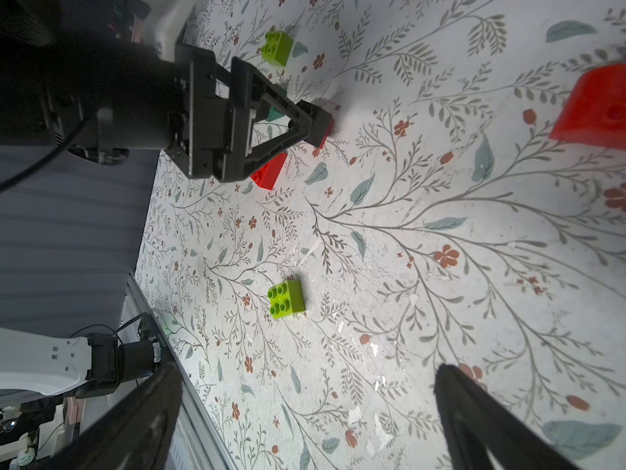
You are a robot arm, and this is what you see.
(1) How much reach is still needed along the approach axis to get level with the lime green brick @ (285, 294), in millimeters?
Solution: About 155 mm along the axis.
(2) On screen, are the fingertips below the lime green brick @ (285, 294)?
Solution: Yes.
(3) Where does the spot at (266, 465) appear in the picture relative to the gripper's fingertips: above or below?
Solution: The spot at (266, 465) appears below the gripper's fingertips in the picture.
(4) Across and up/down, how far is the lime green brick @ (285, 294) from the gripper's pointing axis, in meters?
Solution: It's 0.029 m to the left and 0.091 m down in the gripper's frame.
